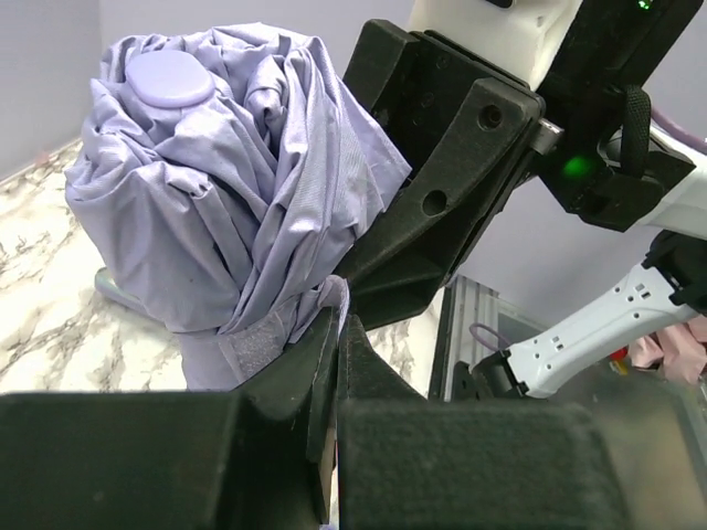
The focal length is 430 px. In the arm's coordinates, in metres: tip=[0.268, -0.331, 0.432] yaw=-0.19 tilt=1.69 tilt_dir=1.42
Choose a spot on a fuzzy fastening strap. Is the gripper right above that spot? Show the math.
Fuzzy fastening strap: pixel (260, 347)
Where the gripper would land: (337, 324)
Error right in the image ≈ -0.025 m
Error up in the image ≈ -0.019 m
Image right, in the arm's axes = (cos(yaw), sin(yaw)) = (cos(-0.19), sin(-0.19)) = (0.982, -0.189)
Image up, in the arm's axes = (-sin(yaw), cos(yaw)) = (0.189, 0.982)
Move = error right × image right + error up × image up = -0.025 × (0.982, -0.189) + (-0.019) × (0.189, 0.982) = (-0.028, -0.014) m
New position = tip + move = (0.268, -0.331) + (-0.028, -0.014) = (0.240, -0.345) m
Length of the move = √((-0.028)² + (-0.014)²) = 0.031 m
Lined up (within 0.02 m)? 0.031 ≥ 0.02, so no
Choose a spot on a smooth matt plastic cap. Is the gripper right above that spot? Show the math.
Smooth matt plastic cap: pixel (169, 80)
Where the gripper would land: (337, 324)
Error right in the image ≈ -0.057 m
Error up in the image ≈ -0.010 m (as if seen from straight overhead; perspective puts the point's pixel above the landing spot)
Image right, in the arm's axes = (cos(yaw), sin(yaw)) = (cos(-0.19), sin(-0.19)) = (0.982, -0.189)
Image up, in the arm's axes = (-sin(yaw), cos(yaw)) = (0.189, 0.982)
Move = error right × image right + error up × image up = -0.057 × (0.982, -0.189) + (-0.010) × (0.189, 0.982) = (-0.058, 0.001) m
New position = tip + move = (0.268, -0.331) + (-0.058, 0.001) = (0.210, -0.330) m
Length of the move = √((-0.058)² + 0.001²) = 0.058 m
Lined up (within 0.02 m)? 0.058 ≥ 0.02, so no
